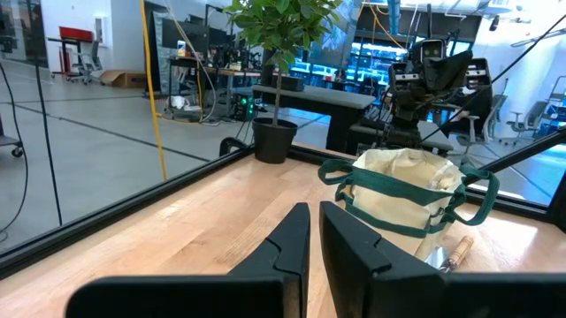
<question>Measure the sideways offset of the gardening bag located at 401,186 from the jaws.</question>
<answer>For the gardening bag located at 401,186: 11.2cm right.</answer>
<question>Measure the sideways offset of the shiny trowel located at 443,261 from the jaws.</question>
<answer>For the shiny trowel located at 443,261: 22.2cm right.</answer>
<question>Depth to the gardening bag located at 401,186, please.</question>
<answer>Roughly 30.1cm.</answer>
